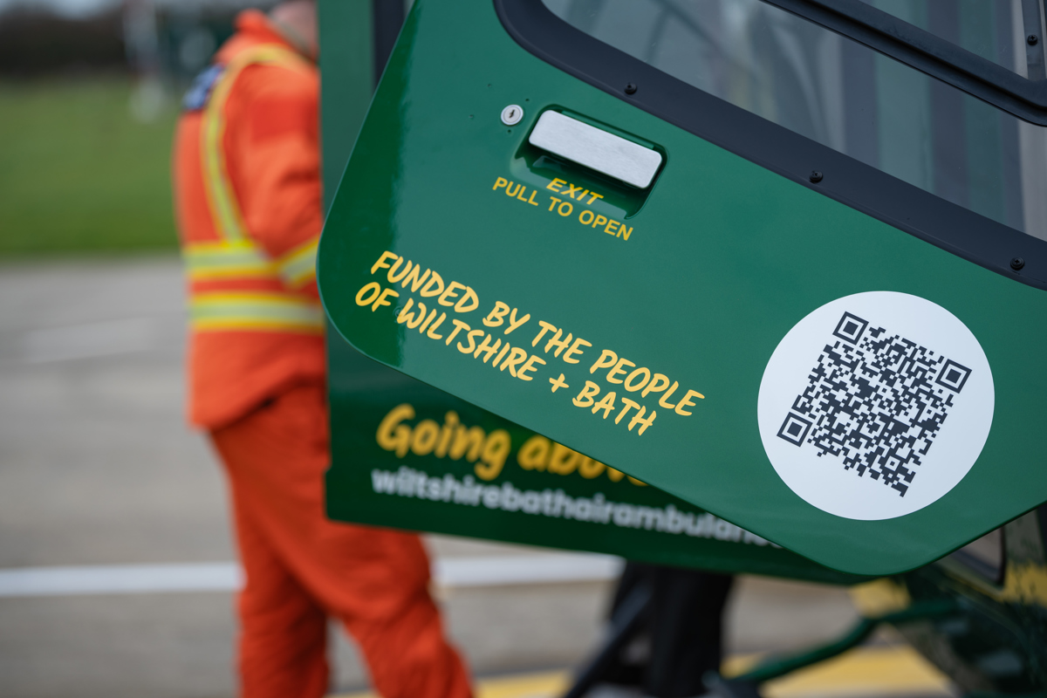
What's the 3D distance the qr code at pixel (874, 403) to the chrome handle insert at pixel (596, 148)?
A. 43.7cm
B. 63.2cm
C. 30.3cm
C. 30.3cm

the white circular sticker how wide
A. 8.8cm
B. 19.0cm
B. 19.0cm

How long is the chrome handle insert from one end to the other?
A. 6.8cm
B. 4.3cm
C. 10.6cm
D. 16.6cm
C. 10.6cm

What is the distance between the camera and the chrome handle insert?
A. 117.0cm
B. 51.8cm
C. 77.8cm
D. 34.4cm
A. 117.0cm

